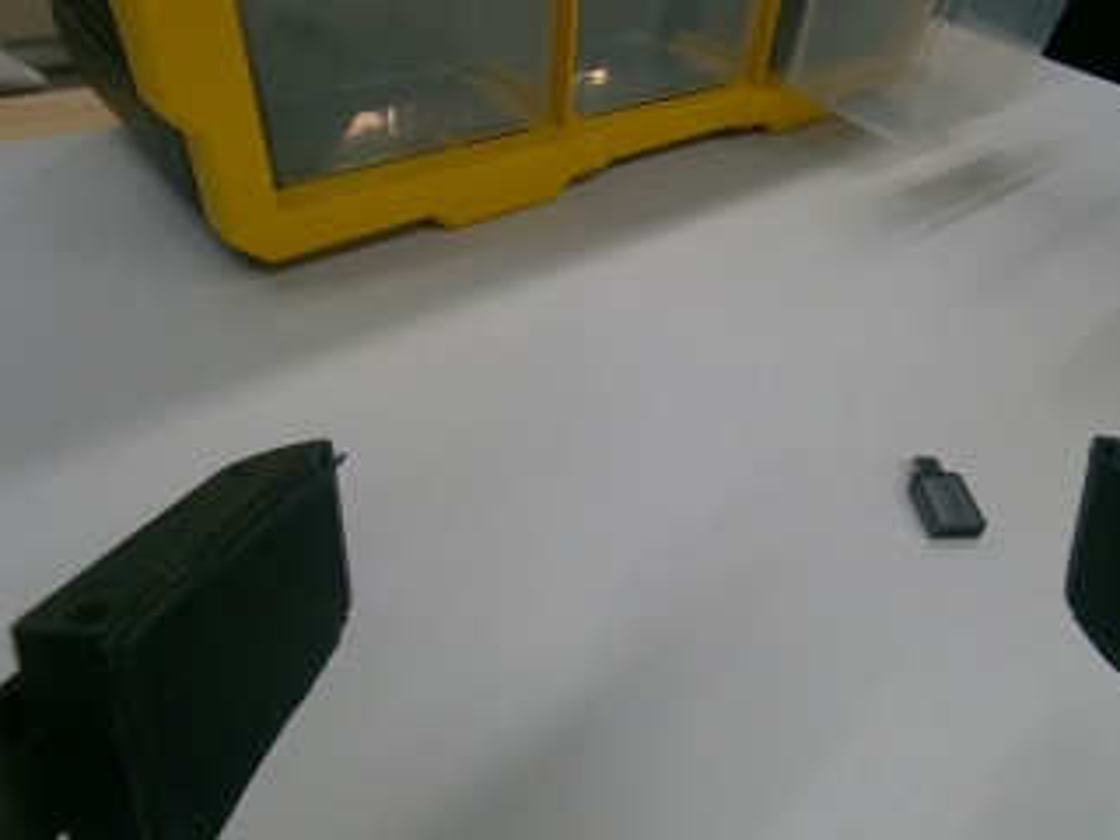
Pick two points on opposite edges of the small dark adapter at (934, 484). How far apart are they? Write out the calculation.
Real size ≈ 2.6 cm
Opposite edges: (920, 455), (961, 537)
Apparent size = √((961 - 920)² + (537 - 455)²) = 92 px
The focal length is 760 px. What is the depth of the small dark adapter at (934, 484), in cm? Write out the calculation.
Depth = focal length · real size / apparent size = 760 · 2.6 / 92 = 21.5 cm
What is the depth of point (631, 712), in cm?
15.7
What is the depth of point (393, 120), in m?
0.256
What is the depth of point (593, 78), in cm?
30.7
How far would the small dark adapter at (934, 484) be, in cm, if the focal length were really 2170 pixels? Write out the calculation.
Depth = focal length · real size / apparent size = 2170 · 2.6 / 92 = 61.3 cm
